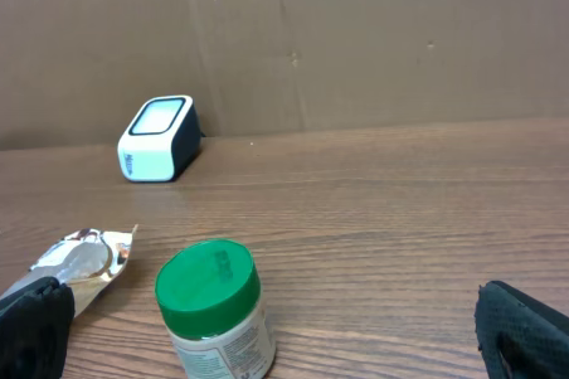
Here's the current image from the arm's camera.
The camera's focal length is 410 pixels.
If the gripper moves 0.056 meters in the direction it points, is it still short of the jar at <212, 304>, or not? Yes
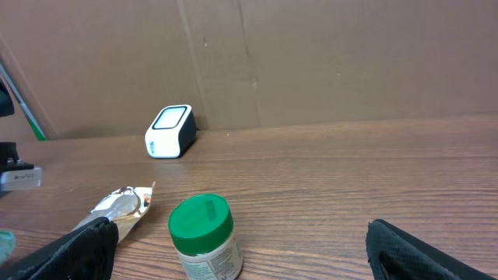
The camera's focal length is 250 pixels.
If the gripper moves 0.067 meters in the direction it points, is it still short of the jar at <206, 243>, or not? Yes
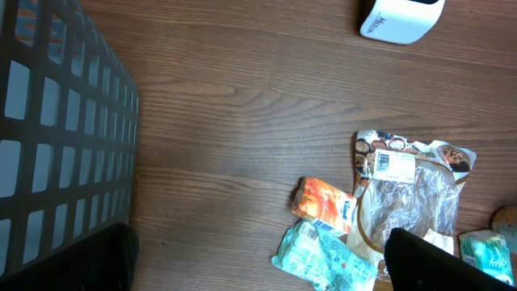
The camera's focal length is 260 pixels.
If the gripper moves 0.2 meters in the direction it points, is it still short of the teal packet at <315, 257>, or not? No
